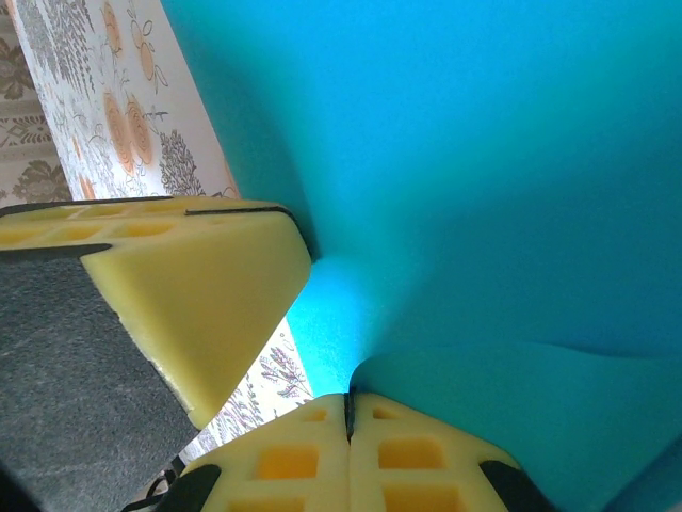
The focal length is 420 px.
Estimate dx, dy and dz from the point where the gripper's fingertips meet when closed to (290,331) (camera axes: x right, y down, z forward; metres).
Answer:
(-0.016, -0.014, 0.023)

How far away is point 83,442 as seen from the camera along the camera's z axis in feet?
0.221

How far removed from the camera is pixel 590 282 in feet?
0.155

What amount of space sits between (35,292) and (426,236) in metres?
0.059

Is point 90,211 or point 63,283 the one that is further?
point 90,211

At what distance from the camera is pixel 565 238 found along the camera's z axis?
0.158 ft

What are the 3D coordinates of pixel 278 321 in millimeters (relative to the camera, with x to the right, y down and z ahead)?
(-13, 13, 83)

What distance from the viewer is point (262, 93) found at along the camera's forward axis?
89mm

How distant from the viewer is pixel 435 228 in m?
0.063

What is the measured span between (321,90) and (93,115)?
0.235m

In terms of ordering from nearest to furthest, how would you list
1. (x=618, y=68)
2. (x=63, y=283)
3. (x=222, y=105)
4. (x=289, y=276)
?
(x=618, y=68)
(x=63, y=283)
(x=289, y=276)
(x=222, y=105)

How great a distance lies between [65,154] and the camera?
42.0 centimetres

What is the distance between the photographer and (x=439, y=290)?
0.066 meters

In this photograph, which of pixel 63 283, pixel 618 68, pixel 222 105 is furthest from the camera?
pixel 222 105

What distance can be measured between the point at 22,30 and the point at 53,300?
466 millimetres

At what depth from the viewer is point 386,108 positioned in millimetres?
63

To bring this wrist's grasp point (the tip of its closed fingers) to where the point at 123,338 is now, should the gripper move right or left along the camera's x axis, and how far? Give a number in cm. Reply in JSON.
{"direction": "left", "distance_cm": 3.6}

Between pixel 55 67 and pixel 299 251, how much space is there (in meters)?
0.325

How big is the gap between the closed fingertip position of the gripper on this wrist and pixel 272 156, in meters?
0.061

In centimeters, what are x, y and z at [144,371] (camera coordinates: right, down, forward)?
(-3.2, 1.9, 6.7)

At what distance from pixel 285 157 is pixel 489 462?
0.069 meters

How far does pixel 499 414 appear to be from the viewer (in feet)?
0.207

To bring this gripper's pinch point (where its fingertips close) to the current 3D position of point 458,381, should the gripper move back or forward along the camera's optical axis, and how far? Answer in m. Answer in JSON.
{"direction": "back", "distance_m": 0.025}

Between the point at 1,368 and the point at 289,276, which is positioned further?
the point at 289,276

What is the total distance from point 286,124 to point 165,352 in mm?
50

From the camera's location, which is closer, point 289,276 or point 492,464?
point 492,464

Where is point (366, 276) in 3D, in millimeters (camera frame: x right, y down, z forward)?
(4, 4, 81)
